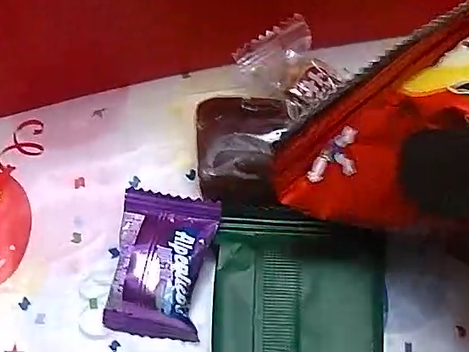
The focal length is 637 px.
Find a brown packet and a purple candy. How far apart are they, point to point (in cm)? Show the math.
Brown packet: pixel (233, 161), depth ~ 17.8 cm
Purple candy: pixel (160, 275), depth ~ 17.1 cm
Gap across the image ~ 3.7 cm
Depth gap = 17.8 - 17.1 = 0.7 cm
Straight-line distance = sqrt(gap across the image**2 + depth gap**2) = sqrt(3.7**2 + 0.7**2) = 3.8 cm
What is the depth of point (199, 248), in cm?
17.3
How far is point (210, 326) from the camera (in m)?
0.176
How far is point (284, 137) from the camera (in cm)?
15.0
